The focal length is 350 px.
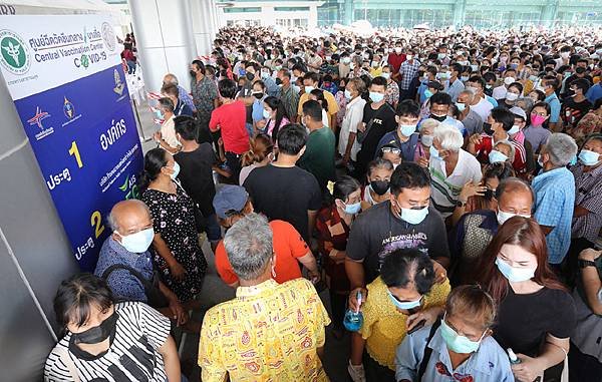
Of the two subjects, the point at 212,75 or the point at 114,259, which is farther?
the point at 212,75

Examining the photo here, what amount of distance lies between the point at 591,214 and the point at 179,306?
356 centimetres

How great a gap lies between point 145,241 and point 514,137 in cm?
402

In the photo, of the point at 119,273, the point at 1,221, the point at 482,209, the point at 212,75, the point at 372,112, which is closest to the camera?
the point at 1,221

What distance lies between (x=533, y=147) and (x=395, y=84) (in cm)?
388

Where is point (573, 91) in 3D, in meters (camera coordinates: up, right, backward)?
(1.79, 4.90, -6.27)

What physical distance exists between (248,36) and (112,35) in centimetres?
2083

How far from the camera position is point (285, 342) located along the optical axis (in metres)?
1.63

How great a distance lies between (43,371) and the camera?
61.9 inches

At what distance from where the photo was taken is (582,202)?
10.2 feet

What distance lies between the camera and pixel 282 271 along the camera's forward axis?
247 centimetres

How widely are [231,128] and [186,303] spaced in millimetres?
2504

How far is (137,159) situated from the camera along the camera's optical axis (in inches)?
130

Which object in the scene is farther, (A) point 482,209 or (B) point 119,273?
(A) point 482,209

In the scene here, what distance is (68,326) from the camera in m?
1.51

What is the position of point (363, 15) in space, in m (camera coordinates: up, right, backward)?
(21.00, 7.50, -41.66)

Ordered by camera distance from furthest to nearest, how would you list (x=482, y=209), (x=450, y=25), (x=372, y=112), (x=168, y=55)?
(x=450, y=25) → (x=168, y=55) → (x=372, y=112) → (x=482, y=209)

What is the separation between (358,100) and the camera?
5027 mm

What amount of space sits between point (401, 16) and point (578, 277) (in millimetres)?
45503

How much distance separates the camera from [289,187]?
2.82 m

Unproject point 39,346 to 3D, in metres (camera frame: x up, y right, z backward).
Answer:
(-0.69, -1.15, -1.54)

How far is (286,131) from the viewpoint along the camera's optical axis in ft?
9.02

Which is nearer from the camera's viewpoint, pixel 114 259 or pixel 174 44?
pixel 114 259
